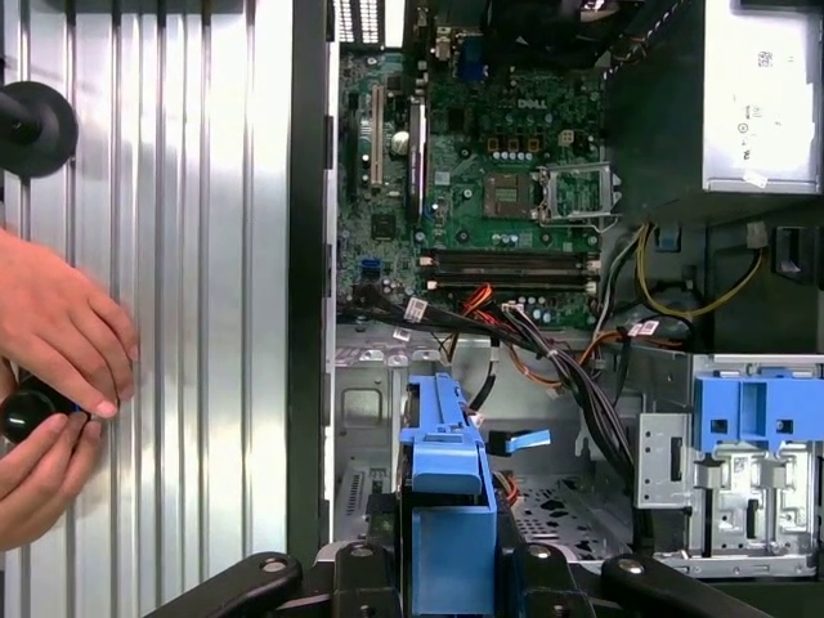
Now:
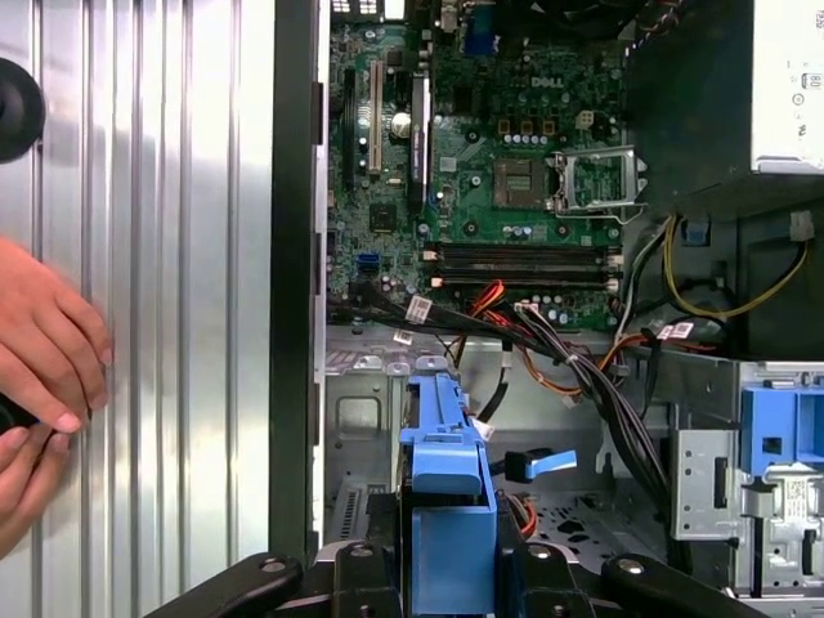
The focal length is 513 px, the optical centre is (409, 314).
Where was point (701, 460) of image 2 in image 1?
[659, 439]
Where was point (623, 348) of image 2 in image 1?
[600, 344]
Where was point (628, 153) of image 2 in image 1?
[605, 169]
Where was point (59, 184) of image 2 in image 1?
[90, 197]
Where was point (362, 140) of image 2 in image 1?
[365, 157]
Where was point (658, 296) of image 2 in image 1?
[633, 297]
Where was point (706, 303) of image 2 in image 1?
[677, 303]
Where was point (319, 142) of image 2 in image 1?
[330, 166]
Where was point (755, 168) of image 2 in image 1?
[705, 187]
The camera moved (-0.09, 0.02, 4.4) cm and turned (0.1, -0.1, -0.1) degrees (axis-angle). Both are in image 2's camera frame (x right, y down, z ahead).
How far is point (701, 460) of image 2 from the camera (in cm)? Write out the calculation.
Match in image 1: (659, 439)
Lens distortion: small
Corrected for the turn = (659, 439) rotated by (-0.1, 0.1, 0.1) degrees = (660, 440)
Disparity in x = 660 - 701 = -41 px
Pixels from centre = 660 - 409 = 251 px
Depth = (focal length * move right - pixels from centre * move ahead) / disparity = (513 * (-0.09) - 251 * 4.4) / (-41) = (-46.17 - 1104.4) / (-41) = -1150.57 / (-41) = 28.1 cm
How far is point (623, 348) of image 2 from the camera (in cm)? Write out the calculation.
Match in image 1: (600, 344)
Lens distortion: small
Corrected for the turn = (600, 344) rotated by (-0.1, 0.1, 0.1) degrees = (601, 345)
Disparity in x = 601 - 623 = -22 px
Pixels from centre = 601 - 409 = 192 px
Depth = (focal length * move right - pixels from centre * move ahead) / disparity = (513 * (-0.09) - 192 * 4.4) / (-22) = (-46.17 - 844.8) / (-22) = -890.97 / (-22) = 40.5 cm
